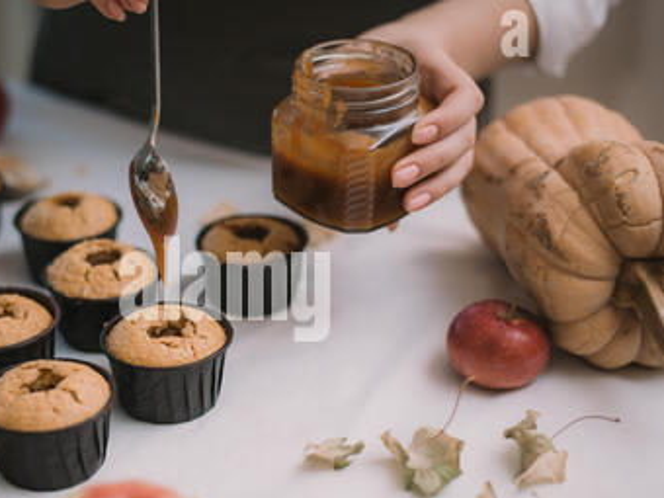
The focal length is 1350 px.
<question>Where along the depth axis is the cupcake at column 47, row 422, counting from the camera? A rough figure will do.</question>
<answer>around 65 centimetres</answer>
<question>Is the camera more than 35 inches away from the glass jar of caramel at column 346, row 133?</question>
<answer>no</answer>
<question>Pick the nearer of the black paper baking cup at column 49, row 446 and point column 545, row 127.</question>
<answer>the black paper baking cup at column 49, row 446</answer>
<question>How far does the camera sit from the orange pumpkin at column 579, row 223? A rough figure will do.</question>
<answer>around 71 centimetres</answer>
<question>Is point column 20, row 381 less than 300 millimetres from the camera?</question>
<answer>no</answer>
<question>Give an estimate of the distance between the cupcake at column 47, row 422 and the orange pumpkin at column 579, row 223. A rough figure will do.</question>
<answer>around 29 centimetres</answer>
